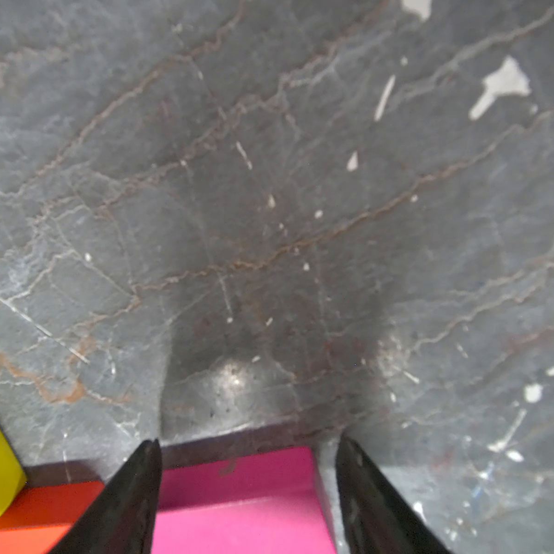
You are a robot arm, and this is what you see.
To line up with the red block seen at <16, 520>, the gripper must shift left.
The z-distance from the camera to the magenta block seen at <237, 498> is 9 cm.
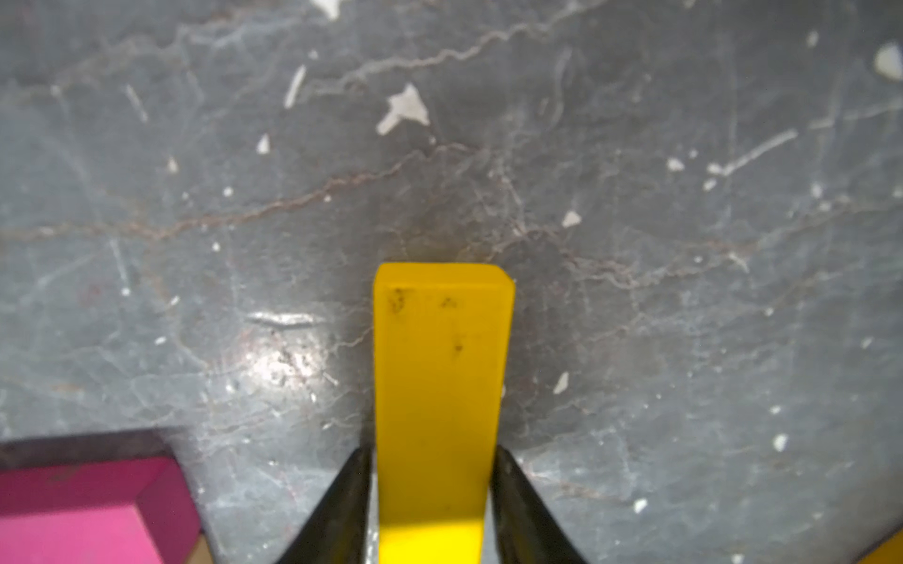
The z-distance from the camera to the short yellow block seen at <440, 381> is 7 cm.
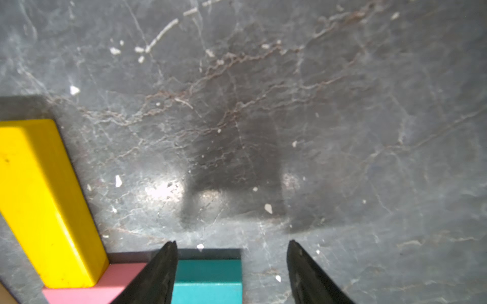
The z-distance from the camera to the teal block seen at <208, 279> is 10 cm.
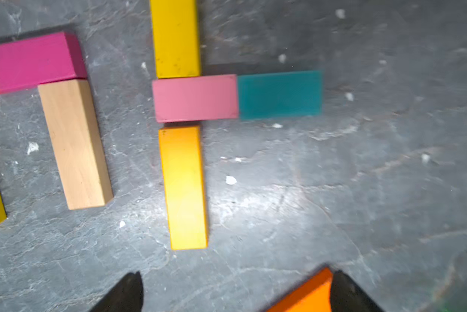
The z-distance from the camera to the pink block seen at <194, 97> is 18 cm.
